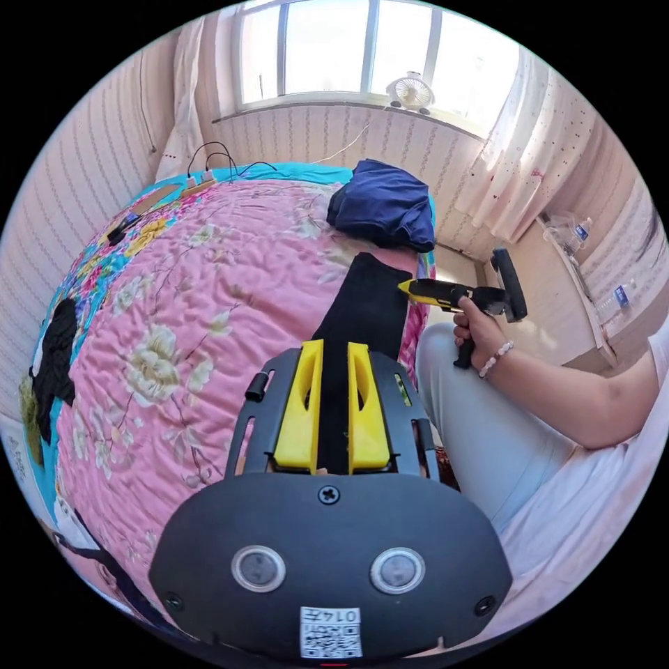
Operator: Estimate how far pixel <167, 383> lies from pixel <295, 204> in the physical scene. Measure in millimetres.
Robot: 645 mm
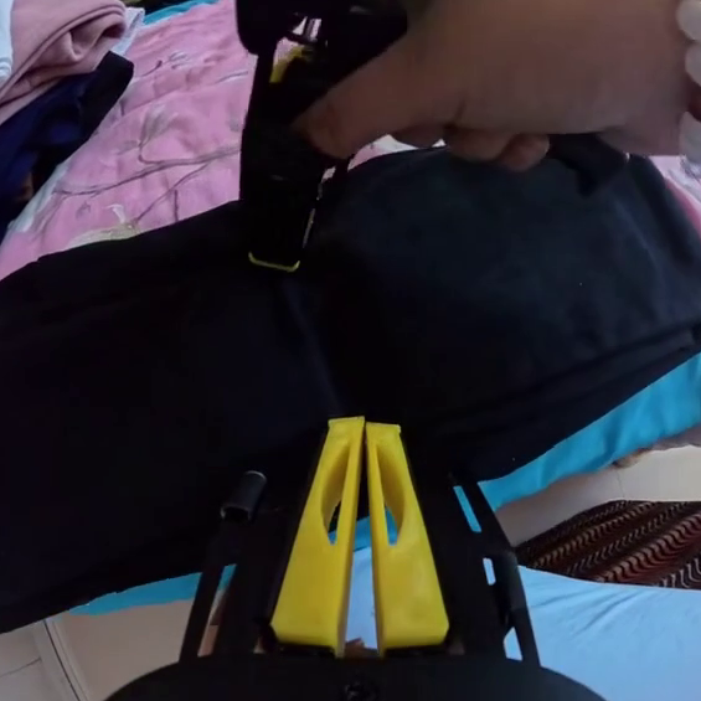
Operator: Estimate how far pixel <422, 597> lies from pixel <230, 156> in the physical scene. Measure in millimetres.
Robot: 303 mm
